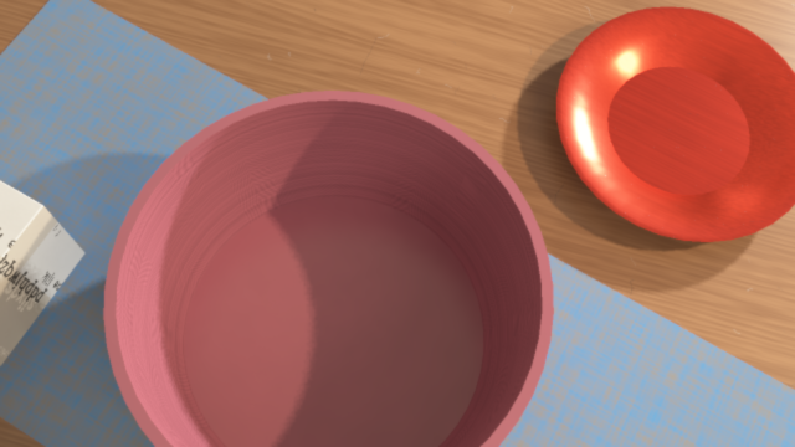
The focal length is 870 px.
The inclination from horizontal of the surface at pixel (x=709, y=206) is 27 deg.
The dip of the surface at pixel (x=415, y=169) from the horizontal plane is 80 deg.
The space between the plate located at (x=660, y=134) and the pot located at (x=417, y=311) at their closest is 0.066 m.
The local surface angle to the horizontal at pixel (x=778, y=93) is 21 deg.
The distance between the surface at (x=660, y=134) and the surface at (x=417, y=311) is 0.169 m.
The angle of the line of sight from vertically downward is 21 deg.
